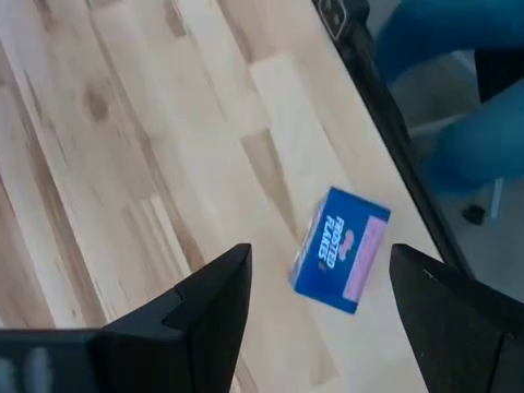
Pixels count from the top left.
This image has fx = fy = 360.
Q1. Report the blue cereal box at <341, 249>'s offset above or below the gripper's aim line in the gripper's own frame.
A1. It's 5.2 cm down.

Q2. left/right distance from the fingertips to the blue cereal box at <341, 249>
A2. About 2.0 cm to the right.

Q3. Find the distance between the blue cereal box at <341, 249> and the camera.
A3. About 22.6 cm.

